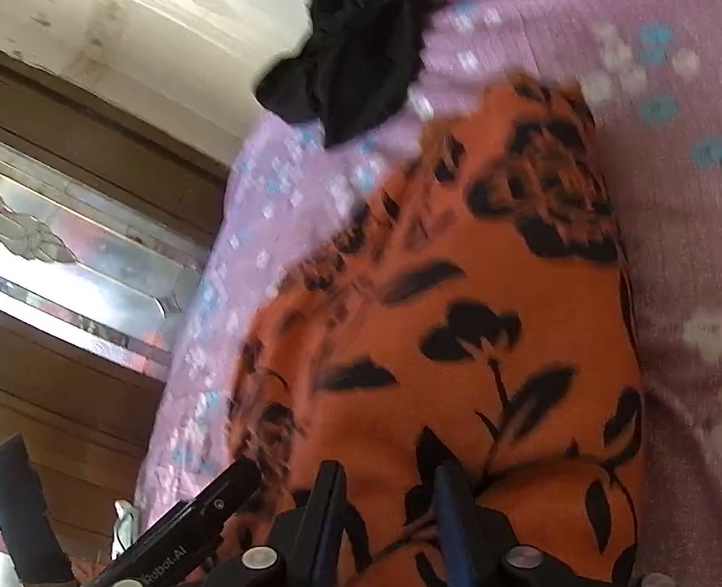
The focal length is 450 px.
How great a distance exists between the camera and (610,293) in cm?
12.7

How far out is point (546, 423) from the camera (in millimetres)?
102

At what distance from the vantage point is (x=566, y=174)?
0.152 meters

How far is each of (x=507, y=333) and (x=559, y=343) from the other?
1.5cm

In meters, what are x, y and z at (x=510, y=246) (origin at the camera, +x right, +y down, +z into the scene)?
(0.049, -0.016, 0.141)

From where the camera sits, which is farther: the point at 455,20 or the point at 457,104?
the point at 455,20

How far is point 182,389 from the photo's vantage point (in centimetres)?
55.6

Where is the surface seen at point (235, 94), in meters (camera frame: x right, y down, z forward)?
(-0.329, -0.527, 1.061)

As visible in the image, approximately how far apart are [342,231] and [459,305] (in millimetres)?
142

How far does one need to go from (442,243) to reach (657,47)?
206 mm

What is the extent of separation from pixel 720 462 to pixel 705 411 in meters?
0.020

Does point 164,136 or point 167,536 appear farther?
point 164,136

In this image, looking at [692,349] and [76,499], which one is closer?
[692,349]

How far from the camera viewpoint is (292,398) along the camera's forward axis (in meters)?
0.233

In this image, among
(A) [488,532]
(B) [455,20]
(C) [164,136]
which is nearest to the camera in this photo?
(A) [488,532]

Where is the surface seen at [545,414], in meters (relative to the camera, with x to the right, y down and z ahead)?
(0.046, 0.030, 0.103)

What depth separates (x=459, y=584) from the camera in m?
0.067

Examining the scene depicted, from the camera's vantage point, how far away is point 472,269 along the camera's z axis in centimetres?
14.0

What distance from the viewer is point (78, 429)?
0.802m

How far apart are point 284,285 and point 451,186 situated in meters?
0.145

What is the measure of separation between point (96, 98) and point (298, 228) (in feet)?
3.013

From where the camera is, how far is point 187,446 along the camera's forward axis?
1.450 feet

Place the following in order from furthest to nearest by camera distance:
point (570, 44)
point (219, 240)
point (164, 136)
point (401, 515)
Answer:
point (164, 136), point (219, 240), point (570, 44), point (401, 515)
